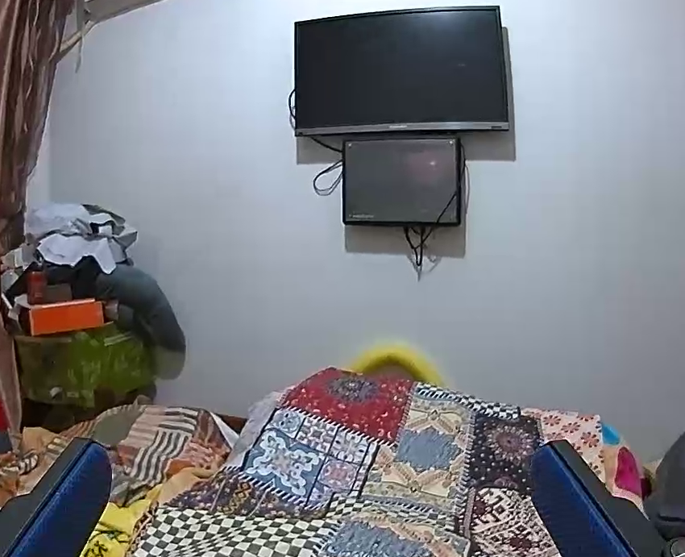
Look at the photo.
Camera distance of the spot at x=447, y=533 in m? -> About 0.61 m.
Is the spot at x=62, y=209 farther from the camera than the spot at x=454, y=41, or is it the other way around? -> The spot at x=62, y=209.
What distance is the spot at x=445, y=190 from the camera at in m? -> About 1.53 m.
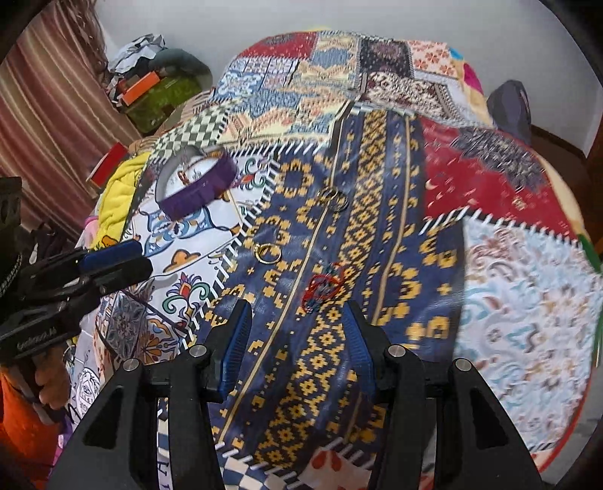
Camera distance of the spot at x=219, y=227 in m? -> About 0.22 m.
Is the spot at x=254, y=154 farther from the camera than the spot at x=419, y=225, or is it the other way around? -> The spot at x=254, y=154.
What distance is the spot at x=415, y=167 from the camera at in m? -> About 0.18 m.
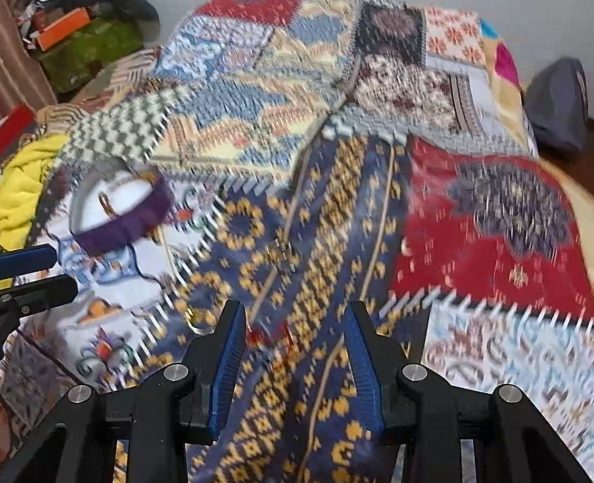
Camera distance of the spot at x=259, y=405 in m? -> About 0.18 m.
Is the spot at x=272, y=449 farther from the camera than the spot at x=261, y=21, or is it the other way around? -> The spot at x=261, y=21.
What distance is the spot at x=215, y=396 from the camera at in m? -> About 0.07 m.
